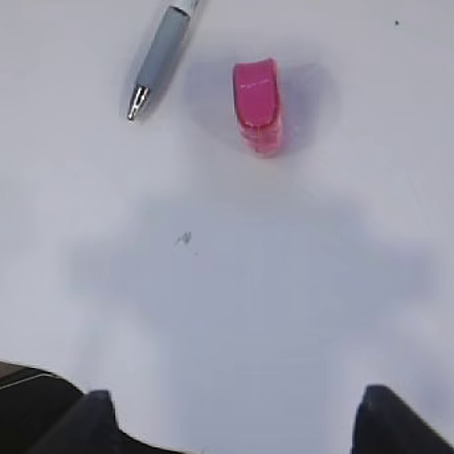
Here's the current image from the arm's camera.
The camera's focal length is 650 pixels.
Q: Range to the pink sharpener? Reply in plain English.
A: Depth: 28 centimetres.
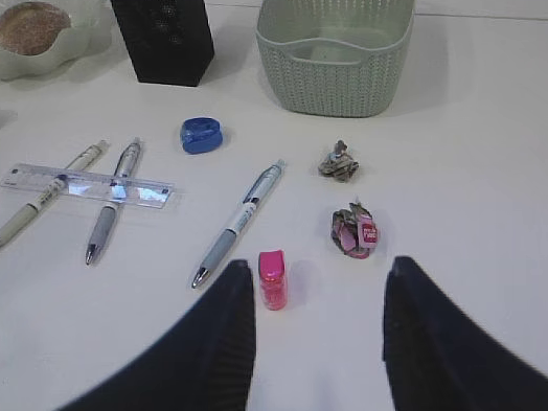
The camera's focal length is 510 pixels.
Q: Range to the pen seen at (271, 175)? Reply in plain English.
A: Depth: 48 centimetres.
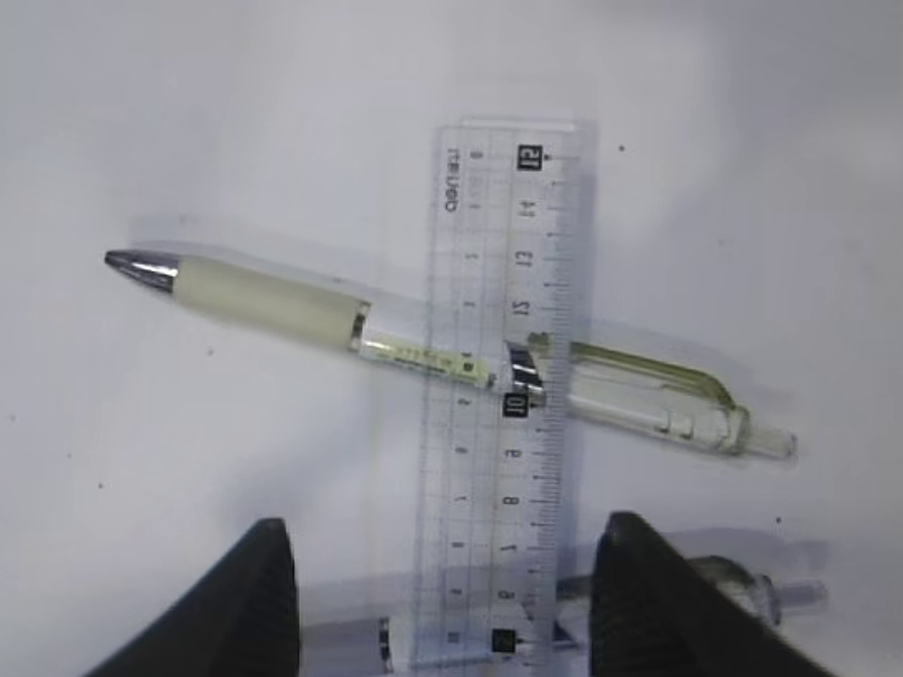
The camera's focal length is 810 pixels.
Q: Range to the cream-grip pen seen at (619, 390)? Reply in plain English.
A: Depth: 17 centimetres.
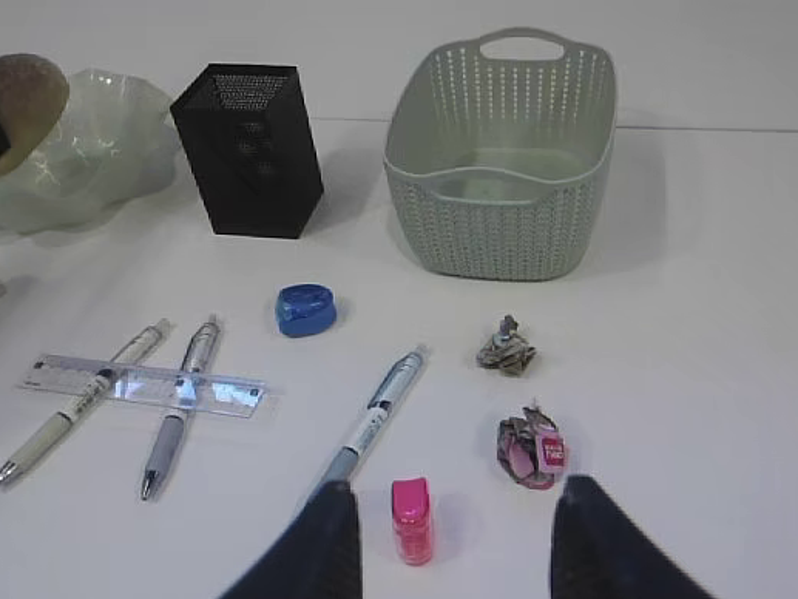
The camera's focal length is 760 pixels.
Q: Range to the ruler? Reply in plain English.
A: Depth: 49 centimetres.
